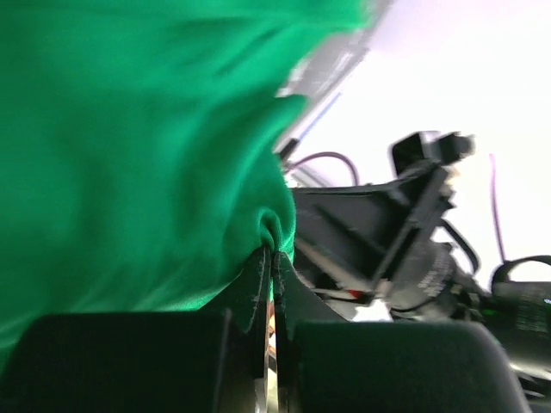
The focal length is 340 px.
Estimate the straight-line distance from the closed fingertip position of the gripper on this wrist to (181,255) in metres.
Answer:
0.042

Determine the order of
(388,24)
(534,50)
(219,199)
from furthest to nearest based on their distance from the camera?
1. (388,24)
2. (534,50)
3. (219,199)

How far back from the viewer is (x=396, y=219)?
209mm

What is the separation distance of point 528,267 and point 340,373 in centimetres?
28.8

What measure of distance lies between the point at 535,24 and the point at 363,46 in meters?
0.191

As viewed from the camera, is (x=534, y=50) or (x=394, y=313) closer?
(x=394, y=313)

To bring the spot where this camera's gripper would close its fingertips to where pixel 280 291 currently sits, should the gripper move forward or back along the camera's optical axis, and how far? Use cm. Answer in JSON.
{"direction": "back", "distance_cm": 5.6}

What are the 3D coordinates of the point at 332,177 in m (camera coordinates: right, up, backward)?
(0.118, 0.068, -0.712)

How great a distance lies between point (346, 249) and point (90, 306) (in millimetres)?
136

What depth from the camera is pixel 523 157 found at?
1.593ft

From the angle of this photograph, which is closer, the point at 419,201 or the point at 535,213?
the point at 419,201

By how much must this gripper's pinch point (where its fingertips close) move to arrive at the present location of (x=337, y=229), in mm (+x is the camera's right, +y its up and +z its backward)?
(38, 8, -50)

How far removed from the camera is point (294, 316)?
0.074 metres

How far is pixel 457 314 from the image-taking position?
0.225m

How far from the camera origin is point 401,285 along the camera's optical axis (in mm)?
206

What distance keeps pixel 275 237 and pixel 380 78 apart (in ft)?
1.514

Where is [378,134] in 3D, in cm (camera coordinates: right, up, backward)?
(18.1, 13.4, -59.8)

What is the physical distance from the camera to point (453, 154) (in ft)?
0.843

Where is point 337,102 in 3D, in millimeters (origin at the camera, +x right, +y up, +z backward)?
(107, 190, -596)

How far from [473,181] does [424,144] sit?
0.355 m

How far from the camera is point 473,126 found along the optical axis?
49.5cm

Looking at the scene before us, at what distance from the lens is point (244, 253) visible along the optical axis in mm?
135

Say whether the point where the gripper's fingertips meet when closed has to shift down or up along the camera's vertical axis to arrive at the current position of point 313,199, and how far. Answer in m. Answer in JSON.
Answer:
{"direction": "up", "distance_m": 0.026}

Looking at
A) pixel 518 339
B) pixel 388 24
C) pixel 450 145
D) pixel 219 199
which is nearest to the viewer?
pixel 219 199

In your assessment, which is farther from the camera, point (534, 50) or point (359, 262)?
point (534, 50)

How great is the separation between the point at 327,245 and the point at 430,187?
76mm

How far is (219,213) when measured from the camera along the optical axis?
12.9cm
